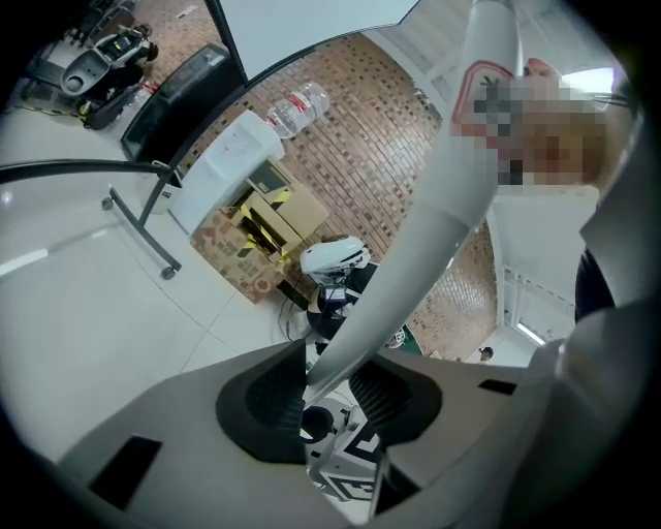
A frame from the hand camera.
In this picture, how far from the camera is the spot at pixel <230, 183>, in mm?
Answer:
Close to 766 mm.
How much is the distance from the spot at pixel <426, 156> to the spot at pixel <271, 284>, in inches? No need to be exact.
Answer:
Close to 70 in.
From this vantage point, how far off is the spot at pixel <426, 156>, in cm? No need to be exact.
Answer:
I'd say 120 cm.
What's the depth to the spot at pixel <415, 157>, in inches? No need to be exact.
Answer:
Its depth is about 47 in.
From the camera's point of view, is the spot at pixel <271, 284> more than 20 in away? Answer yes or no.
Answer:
yes
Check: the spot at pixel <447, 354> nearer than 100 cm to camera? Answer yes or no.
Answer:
no
